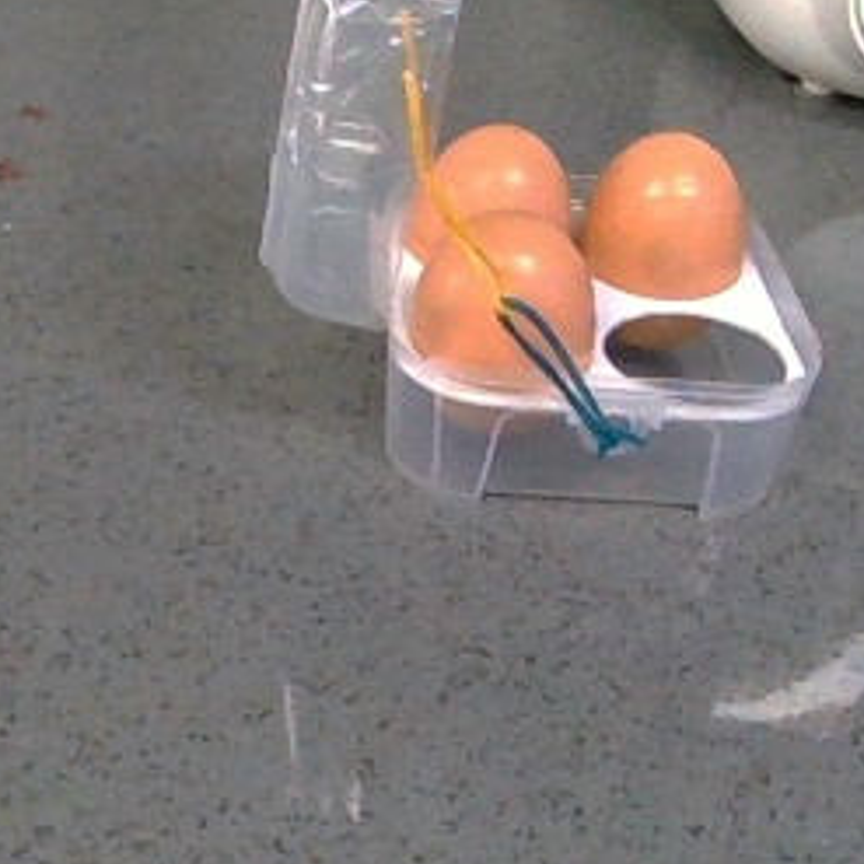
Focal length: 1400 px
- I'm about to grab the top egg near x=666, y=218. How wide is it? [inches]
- 1.5 in
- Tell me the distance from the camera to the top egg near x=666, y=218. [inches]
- 13.3 in
